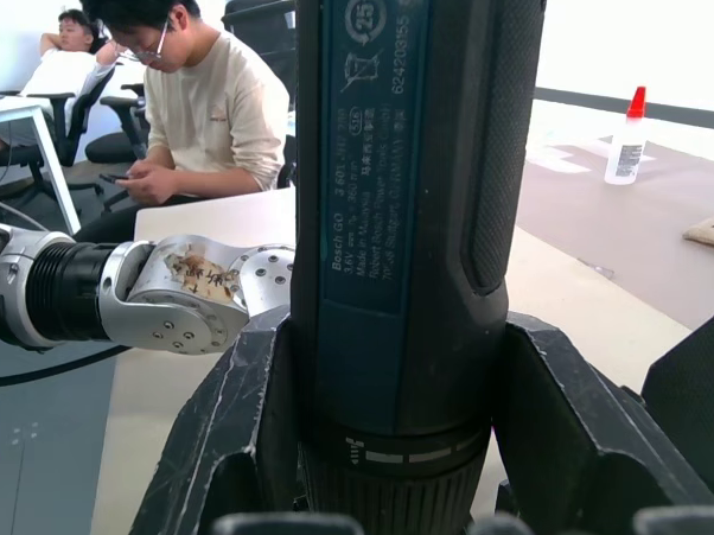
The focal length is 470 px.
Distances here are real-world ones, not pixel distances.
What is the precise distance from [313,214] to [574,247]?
45.9cm

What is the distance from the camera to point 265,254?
25.3cm

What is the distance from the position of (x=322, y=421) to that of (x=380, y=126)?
0.050 meters

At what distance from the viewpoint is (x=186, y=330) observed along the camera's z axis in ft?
0.834

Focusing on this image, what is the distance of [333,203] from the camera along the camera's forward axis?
0.219 feet

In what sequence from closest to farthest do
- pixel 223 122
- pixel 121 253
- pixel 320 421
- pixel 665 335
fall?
1. pixel 320 421
2. pixel 121 253
3. pixel 665 335
4. pixel 223 122

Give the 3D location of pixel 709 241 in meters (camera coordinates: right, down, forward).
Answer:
(0.345, -0.025, 0.455)

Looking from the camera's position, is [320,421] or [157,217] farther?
[157,217]

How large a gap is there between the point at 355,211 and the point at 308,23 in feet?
0.084

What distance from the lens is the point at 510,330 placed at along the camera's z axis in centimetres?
7.9

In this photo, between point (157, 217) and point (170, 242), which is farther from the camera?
point (157, 217)

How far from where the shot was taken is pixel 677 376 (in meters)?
0.132

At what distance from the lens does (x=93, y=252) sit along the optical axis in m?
0.264

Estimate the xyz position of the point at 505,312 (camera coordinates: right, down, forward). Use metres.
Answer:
(0.024, 0.007, 0.077)

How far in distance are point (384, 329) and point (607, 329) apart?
0.332 meters

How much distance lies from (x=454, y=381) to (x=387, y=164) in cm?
3.5

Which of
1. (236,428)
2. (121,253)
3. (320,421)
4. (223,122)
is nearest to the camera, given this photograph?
(236,428)

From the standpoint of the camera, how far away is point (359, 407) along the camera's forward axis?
0.077m

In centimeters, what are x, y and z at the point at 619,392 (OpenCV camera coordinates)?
(3.6, 1.7, 6.4)

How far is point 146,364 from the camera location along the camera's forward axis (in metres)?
0.326

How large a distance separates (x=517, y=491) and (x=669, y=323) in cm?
34.3

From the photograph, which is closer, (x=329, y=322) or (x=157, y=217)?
(x=329, y=322)

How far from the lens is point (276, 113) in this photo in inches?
44.47
